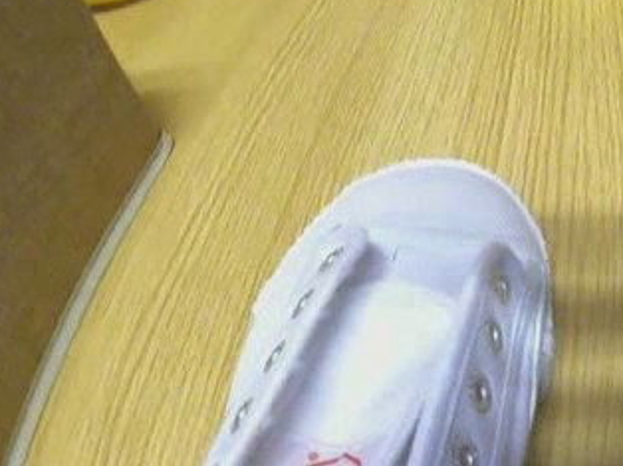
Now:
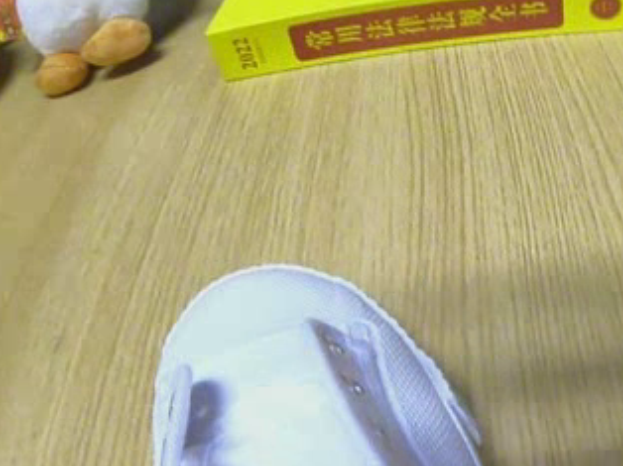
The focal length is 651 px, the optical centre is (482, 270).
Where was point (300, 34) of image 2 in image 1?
out of view
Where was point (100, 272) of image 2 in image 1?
[440, 136]
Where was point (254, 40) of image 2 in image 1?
out of view
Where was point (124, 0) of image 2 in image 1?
out of view
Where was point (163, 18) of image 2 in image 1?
out of view
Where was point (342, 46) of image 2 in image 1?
out of view
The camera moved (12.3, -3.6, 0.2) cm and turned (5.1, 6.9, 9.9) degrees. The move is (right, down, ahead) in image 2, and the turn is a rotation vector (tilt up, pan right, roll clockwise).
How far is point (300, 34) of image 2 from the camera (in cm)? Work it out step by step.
Match in image 1: out of view, so can't triangulate
Estimated depth ≈ 35.5 cm
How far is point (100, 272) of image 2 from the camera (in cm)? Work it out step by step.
Match in image 1: (440, 136)
Lens distortion: too large to triangulate
Estimated depth ≈ 27.4 cm
